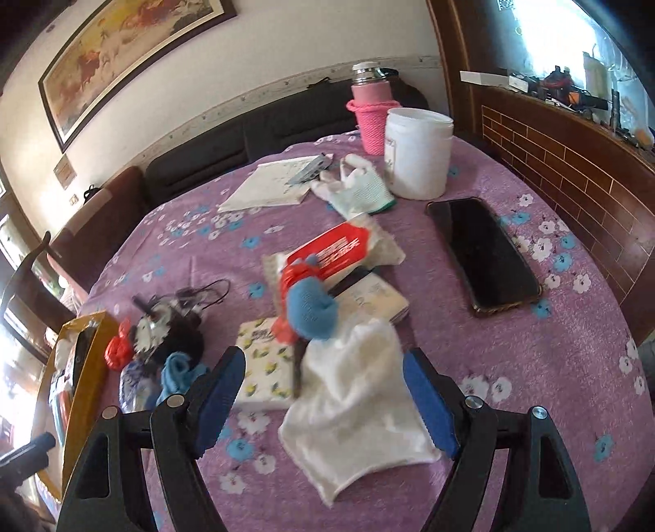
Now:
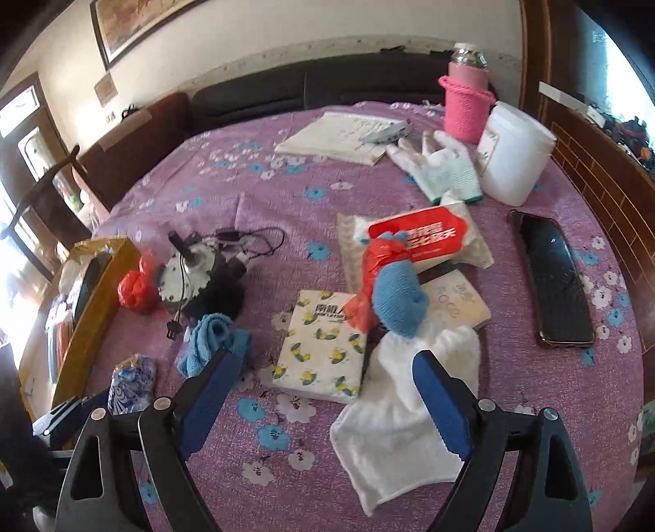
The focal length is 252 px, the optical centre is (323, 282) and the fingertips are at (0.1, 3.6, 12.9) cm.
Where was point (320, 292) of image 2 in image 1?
[255, 321]
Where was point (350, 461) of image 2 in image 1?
[303, 458]
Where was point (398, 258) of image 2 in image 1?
[301, 277]
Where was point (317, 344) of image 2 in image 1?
[255, 362]
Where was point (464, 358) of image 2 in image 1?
[378, 346]
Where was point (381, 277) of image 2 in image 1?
[290, 296]
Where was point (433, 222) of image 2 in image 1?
[339, 238]
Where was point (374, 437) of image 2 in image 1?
[317, 432]
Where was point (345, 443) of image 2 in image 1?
[294, 442]
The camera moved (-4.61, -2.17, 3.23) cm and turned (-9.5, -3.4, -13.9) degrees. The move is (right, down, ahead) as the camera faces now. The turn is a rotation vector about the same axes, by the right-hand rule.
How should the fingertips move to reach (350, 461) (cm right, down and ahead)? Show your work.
Same point in image 1: (303, 458)
Lens distortion: too large to triangulate
Depth by eye ≈ 12.4 cm
Right of the camera ≈ 1.6 cm
Down from the camera ≈ 10.9 cm
Offset = (right, down, depth) − fingertips = (1.6, 10.9, 12.4) − (0.1, 3.6, 12.9) = (1.5, 7.3, -0.5) cm
Is that point where the fingertips would close? no
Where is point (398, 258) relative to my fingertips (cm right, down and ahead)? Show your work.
Same point in image 1: (301, 277)
Lens distortion: small
With the camera's turn undone = (301, 277) rotated by (9.5, 3.4, 13.9) degrees = (323, 232)
Shift in x = 323 − 398 = -75 px
Pixels from centre = 323 − 323 = 0 px
Depth = (focal length × move right − pixels from centre × move ahead) ÷ shift = (252 × (-4.61) − 0 × 3.23) ÷ (-75) = (-1161.72 − 0) ÷ (-75) = -1161.72 ÷ (-75) = 15.5 cm
Right of the camera ≈ 4.8 cm
Down from the camera ≈ -1.5 cm
Offset = (right, down, depth) − fingertips = (4.8, -1.5, 15.5) − (0.1, 3.6, 12.9) = (4.7, -5.1, 2.6) cm
Is that point where the fingertips would close? no
